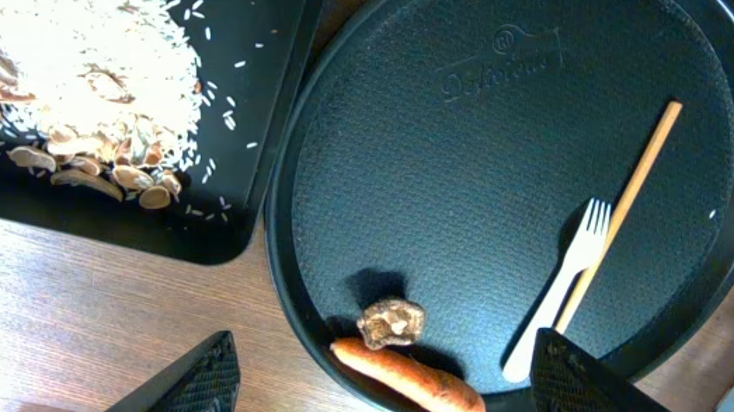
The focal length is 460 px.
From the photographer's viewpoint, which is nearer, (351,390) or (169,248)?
(169,248)

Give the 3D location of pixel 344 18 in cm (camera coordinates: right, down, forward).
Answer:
(-1.3, -11.1, 26.7)

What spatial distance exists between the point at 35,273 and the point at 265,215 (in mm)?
154

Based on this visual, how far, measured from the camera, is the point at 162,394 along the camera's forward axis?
69 mm

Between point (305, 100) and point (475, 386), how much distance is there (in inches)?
10.41

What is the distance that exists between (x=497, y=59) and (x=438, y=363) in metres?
0.232

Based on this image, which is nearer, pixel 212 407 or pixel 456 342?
pixel 212 407

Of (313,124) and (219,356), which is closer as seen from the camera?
(219,356)

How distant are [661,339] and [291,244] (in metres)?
0.316

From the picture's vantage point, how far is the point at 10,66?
0.807ft

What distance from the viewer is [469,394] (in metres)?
0.348

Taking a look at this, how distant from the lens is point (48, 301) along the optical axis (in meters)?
0.308

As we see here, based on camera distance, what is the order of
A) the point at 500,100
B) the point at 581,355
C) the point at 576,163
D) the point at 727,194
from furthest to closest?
the point at 727,194
the point at 576,163
the point at 500,100
the point at 581,355

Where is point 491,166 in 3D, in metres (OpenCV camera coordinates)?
(0.085, -0.027, 0.307)

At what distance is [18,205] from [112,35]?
10.7 cm

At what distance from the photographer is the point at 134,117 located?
10.47 inches

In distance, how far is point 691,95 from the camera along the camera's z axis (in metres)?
0.305

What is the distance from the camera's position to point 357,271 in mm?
323

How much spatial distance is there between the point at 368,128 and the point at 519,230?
5.31 inches

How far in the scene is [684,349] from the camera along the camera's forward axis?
1.287 ft

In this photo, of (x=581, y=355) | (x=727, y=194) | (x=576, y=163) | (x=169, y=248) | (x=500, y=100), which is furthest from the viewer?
(x=727, y=194)

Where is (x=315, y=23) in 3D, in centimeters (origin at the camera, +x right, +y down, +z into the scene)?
(-2.9, -10.2, 25.3)

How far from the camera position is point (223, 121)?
27.6 cm
